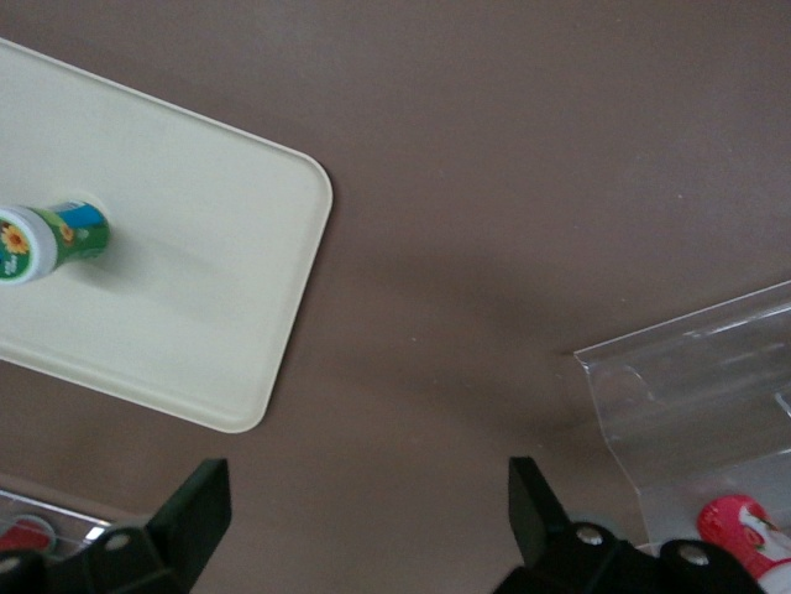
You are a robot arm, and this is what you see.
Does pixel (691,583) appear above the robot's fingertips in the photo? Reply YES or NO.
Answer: NO
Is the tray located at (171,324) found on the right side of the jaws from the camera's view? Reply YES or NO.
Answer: NO
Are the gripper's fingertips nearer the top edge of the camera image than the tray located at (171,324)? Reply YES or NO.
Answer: NO
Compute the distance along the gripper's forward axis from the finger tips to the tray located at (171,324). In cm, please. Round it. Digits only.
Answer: 27
